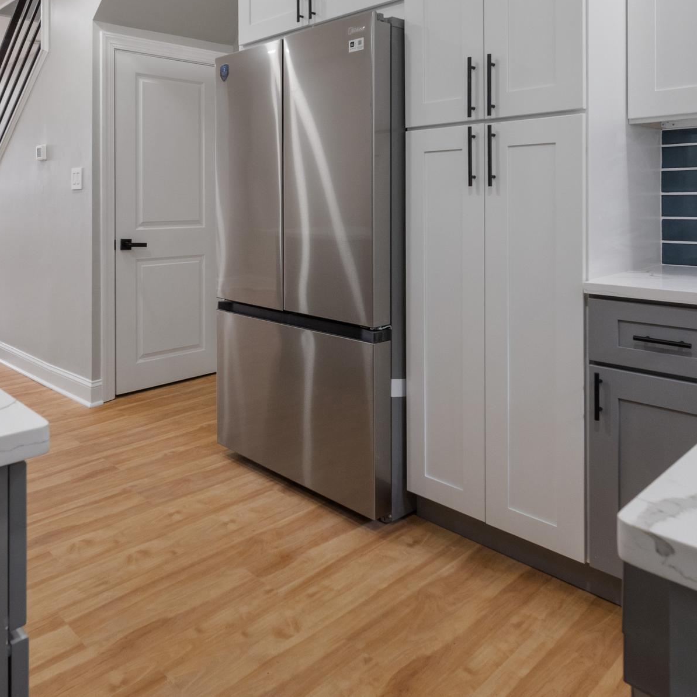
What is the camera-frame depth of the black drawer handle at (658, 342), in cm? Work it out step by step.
Opposite edges: (632, 337), (692, 346)
True size across the line of sight ~ 16.2 cm
Size in the image = sqrt((692 - 632)**2 + (346 - 337)**2) = 61 px
Focal length ~ 560 px
Distance from the camera = focal length * true size / size in the image = 560 * 16.2 / 61 = 148.7 cm
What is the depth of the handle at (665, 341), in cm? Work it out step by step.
Opposite edges: (632, 337), (692, 346)
True size across the line of sight ~ 16.2 cm
Size in the image = sqrt((692 - 632)**2 + (346 - 337)**2) = 61 px
Distance from the camera = focal length * true size / size in the image = 560 * 16.2 / 61 = 148.7 cm
